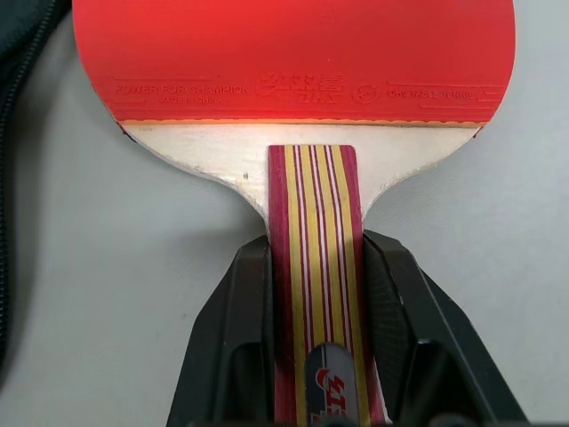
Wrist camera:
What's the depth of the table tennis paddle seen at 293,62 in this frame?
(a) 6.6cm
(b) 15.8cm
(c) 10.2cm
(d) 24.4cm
c
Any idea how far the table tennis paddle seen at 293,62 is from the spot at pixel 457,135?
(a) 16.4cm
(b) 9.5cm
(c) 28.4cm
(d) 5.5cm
d
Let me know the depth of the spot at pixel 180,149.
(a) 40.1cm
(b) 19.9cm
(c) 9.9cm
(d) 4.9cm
c
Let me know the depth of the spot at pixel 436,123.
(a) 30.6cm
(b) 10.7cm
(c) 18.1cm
b
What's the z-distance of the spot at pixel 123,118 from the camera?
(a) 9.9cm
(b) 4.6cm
a
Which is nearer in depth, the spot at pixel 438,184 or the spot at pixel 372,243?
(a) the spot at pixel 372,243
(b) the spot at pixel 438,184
a
